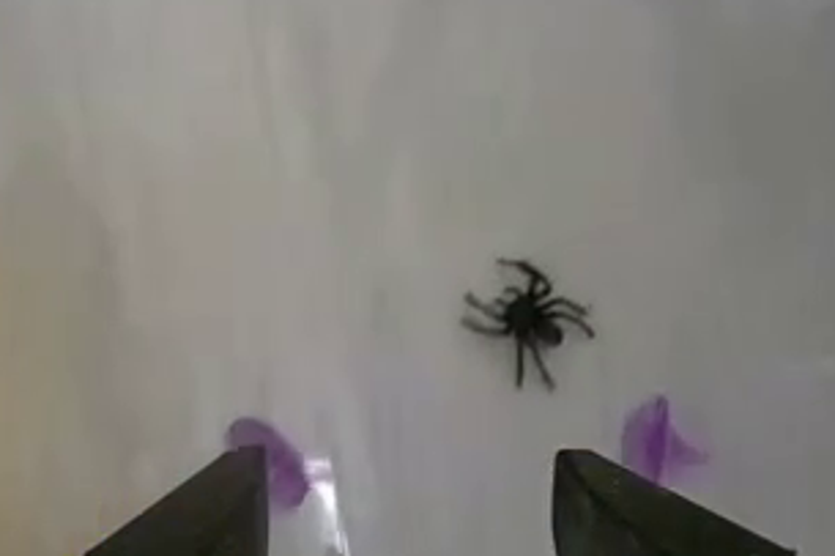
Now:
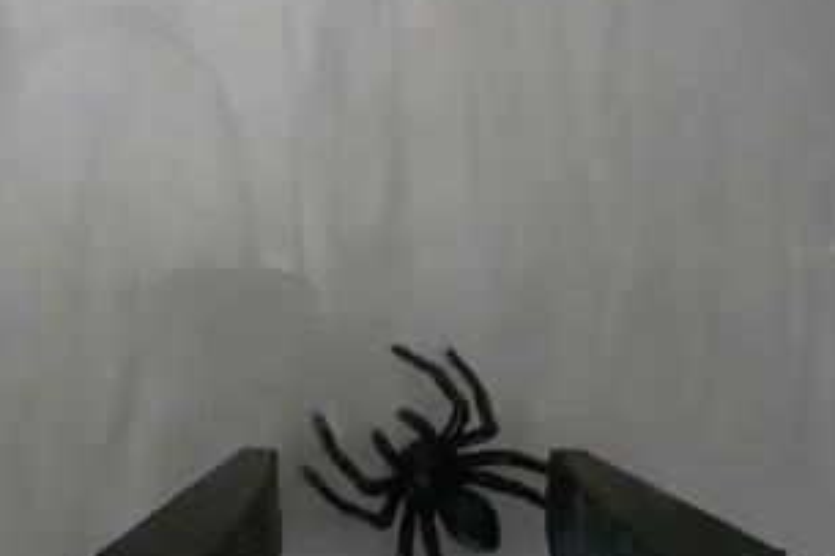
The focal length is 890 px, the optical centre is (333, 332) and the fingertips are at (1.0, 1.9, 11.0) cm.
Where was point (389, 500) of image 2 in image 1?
[507, 326]
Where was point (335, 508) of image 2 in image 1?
[479, 334]
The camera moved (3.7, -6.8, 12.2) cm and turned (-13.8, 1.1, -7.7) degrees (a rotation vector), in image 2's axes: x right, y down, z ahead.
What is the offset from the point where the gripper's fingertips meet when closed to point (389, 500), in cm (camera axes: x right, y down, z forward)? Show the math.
Same point in image 1: (507, 326)
Lens distortion: small
Corrected for the turn = (507, 326) rotated by (13.8, -1.1, 7.7) degrees = (508, 131)
Shift in y = 131 - 500 = -369 px
Pixels from centre = 131 - 332 = -201 px
Depth = (focal length * move down - pixels from centre * move ahead) / shift = (890 * (-6.8) - (-201) * 12.2) / (-369) = (-6052 - (-2452.2)) / (-369) = -3599.8 / (-369) = 9.8 cm
Right of the camera = (x - centre x) * depth / focal length = (389 - 333) * 9.8 / 890 = 0.6 cm
Down from the camera = (y - centre y) * depth / focal length = (500 - 332) * 9.8 / 890 = 1.8 cm
Offset = (right, down, depth) - fingertips = (0.6, 1.8, 9.8) - (1.0, 1.9, 11.0) = (-0.4, -0.1, -1.2) cm
Would the fingertips close on that exact spot? yes
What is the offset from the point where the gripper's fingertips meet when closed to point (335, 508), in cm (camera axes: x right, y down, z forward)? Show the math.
Same point in image 1: (479, 334)
Lens distortion: small
Corrected for the turn = (479, 334) rotated by (13.8, -1.1, 7.7) degrees = (478, 136)
Shift in y = 136 - 508 = -372 px
Pixels from centre = 136 - 332 = -196 px
Depth = (focal length * move down - pixels from centre * move ahead) / shift = (890 * (-6.8) - (-196) * 12.2) / (-372) = (-6052 - (-2391.2)) / (-372) = -3660.8 / (-372) = 9.8 cm
Right of the camera = (x - centre x) * depth / focal length = (335 - 333) * 9.8 / 890 = 0.0 cm
Down from the camera = (y - centre y) * depth / focal length = (508 - 332) * 9.8 / 890 = 1.9 cm
Offset = (right, down, depth) - fingertips = (0.0, 1.9, 9.8) - (1.0, 1.9, 11.0) = (-1.0, 0.0, -1.2) cm
Would the fingertips close on that exact spot? yes
